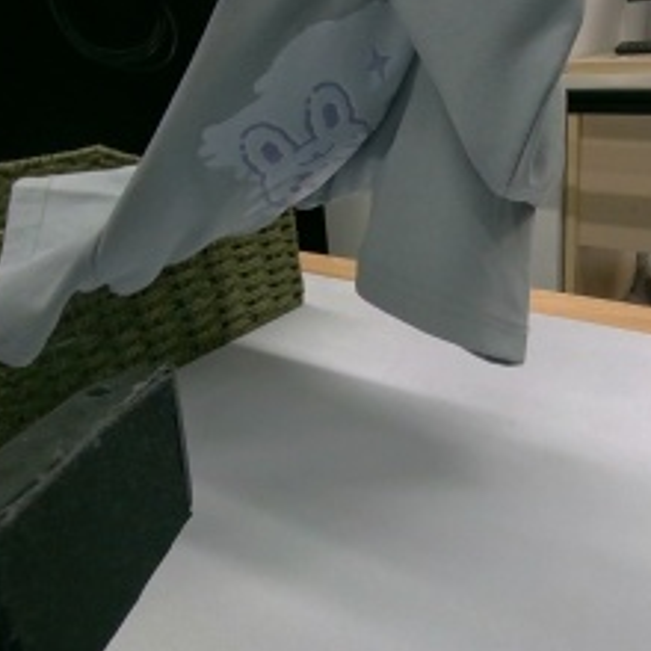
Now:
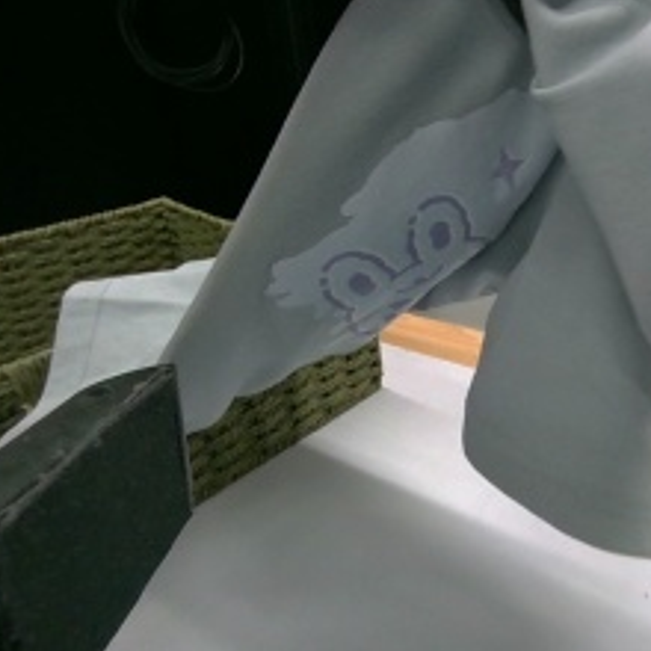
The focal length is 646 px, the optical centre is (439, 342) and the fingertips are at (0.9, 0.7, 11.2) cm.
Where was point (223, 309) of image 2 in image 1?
[160, 170]
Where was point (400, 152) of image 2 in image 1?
[297, 43]
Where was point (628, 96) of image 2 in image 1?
out of view
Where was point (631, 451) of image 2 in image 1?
[475, 272]
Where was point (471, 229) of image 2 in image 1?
[355, 112]
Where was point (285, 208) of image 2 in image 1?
[211, 84]
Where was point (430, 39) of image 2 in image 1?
out of view
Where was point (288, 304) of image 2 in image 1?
[214, 165]
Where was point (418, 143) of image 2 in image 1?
[309, 37]
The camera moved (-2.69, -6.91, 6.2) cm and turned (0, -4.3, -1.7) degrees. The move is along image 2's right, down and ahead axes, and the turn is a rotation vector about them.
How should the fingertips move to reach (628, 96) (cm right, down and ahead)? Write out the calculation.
In image 1: out of view, so can't triangulate
Estimated depth ≈ 14.4 cm
Right of the camera = (x - centre x) × depth / focal length = (628 - 439) × 14.4 / 646 = 4.2 cm
Down from the camera = (y - centre y) × depth / focal length = (96 - 342) × 14.4 / 646 = -5.5 cm
Offset = (right, down, depth) - fingertips = (4.2, -5.5, 14.4) - (0.9, 0.7, 11.2) = (3.3, -6.2, 3.2) cm
Would the fingertips close on that exact spot? no
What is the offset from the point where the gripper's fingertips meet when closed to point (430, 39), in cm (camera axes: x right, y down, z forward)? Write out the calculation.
In image 1: out of view, so can't triangulate
Estimated depth ≈ 16.6 cm
Right of the camera = (x - centre x) × depth / focal length = (430 - 439) × 16.6 / 646 = -0.2 cm
Down from the camera = (y - centre y) × depth / focal length = (39 - 342) × 16.6 / 646 = -7.8 cm
Offset = (right, down, depth) - fingertips = (-0.2, -7.8, 16.6) - (0.9, 0.7, 11.2) = (-1.1, -8.5, 5.4) cm
Would the fingertips close on that exact spot? no
